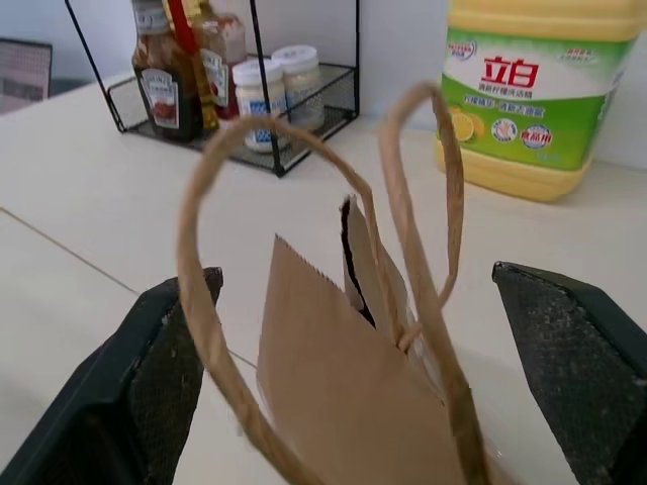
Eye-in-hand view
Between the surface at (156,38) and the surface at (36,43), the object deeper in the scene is the surface at (36,43).
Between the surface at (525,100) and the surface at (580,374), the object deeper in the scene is the surface at (525,100).
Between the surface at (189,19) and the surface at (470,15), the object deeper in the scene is the surface at (189,19).
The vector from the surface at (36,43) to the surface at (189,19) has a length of 0.684 m.
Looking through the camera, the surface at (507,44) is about 0.317 m away.
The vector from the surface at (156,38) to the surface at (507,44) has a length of 0.373 m.
